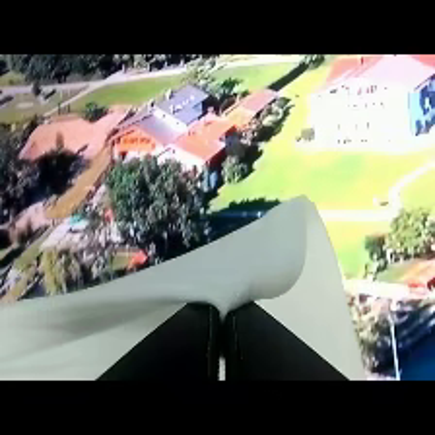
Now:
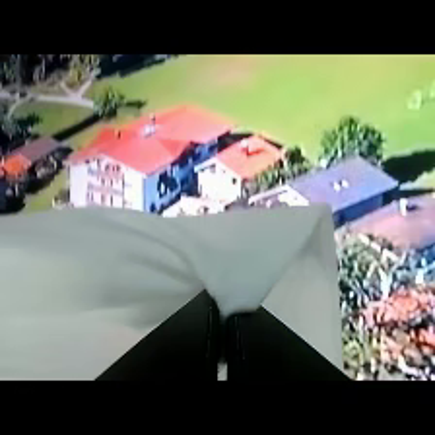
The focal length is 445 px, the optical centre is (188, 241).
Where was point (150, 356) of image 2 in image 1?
on the gripper
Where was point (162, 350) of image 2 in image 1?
on the gripper
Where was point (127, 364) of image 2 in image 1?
on the gripper
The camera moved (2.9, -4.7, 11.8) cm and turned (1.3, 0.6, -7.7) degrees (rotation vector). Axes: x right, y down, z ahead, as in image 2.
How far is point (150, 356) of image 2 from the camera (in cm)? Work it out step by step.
Same point in image 1: it moves with the camera, so can't triangulate
Estimated depth ≈ 11.2 cm
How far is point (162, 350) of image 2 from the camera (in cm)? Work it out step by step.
Same point in image 1: it moves with the camera, so can't triangulate
Estimated depth ≈ 11.6 cm
